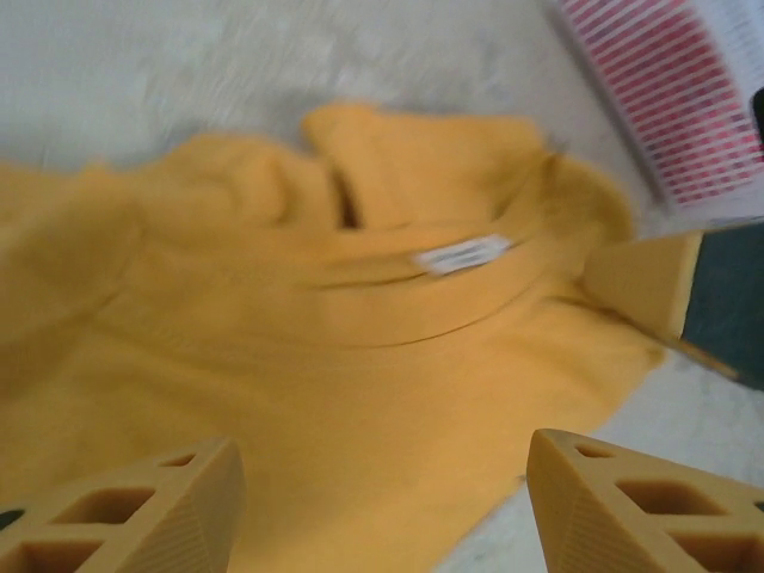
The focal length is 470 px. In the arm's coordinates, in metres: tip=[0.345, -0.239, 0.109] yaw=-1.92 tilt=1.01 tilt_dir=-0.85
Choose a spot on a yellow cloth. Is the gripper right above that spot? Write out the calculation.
Yellow cloth: pixel (232, 287)
Where the gripper would land: (247, 457)
Gap right in the image ≈ -0.013 m
Gap up in the image ≈ 0.052 m
Image right, in the arm's axes = (cos(yaw), sin(yaw)) = (cos(-1.92), sin(-1.92)) = (-0.342, -0.940)
Image up, in the arm's axes = (-sin(yaw), cos(yaw)) = (0.940, -0.342)
Move = gap right · image right + gap up · image up = -0.013 · (-0.342, -0.940) + 0.052 · (0.940, -0.342) = (0.053, -0.006) m
New position = tip + move = (0.345, -0.239) + (0.053, -0.006) = (0.398, -0.245) m
Length of the move = √(0.053² + (-0.006)²) = 0.053 m
Lined up (within 0.02 m)? 0.053 ≥ 0.02, so no
